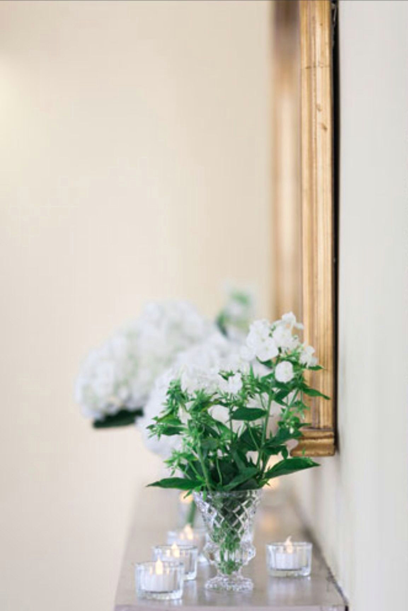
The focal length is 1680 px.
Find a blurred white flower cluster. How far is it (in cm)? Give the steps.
Position in the image: (137, 358)
Opposite edges: (81, 407), (195, 309)
Span in the image = sqrt((195 - 81)^2 + (407 - 309)^2) = 150 px
Actual span: about 21.2 cm
Depth = focal length * actual span / span in the image = 1680 * 21.2 / 150 = 237.4 cm
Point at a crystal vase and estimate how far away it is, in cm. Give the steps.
Position in the image: (229, 535)
Opposite edges: (228, 492), (230, 590)
Span in the image = sqrt((230 - 228)^2 + (590 - 492)^2) = 98 px
Actual span: about 10.5 cm
Depth = focal length * actual span / span in the image = 1680 * 10.5 / 98 = 180.0 cm
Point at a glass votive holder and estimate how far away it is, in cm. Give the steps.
Position in the image: (160, 580)
Opposite edges: (136, 580), (183, 580)
Span in the image = 183 - 136 = 47 px
Actual span: about 5.0 cm
Depth = focal length * actual span / span in the image = 1680 * 5.0 / 47 = 178.7 cm
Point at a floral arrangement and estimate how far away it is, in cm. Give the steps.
Position in the image: (239, 413)
Opposite edges: (175, 487), (302, 326)
Span in the image = sqrt((302 - 175)^2 + (487 - 326)^2) = 205 px
Actual span: about 21.8 cm
Depth = focal length * actual span / span in the image = 1680 * 21.8 / 205 = 178.7 cm
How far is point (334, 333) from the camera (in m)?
1.91
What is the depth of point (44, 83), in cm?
188.9
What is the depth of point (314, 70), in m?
1.92
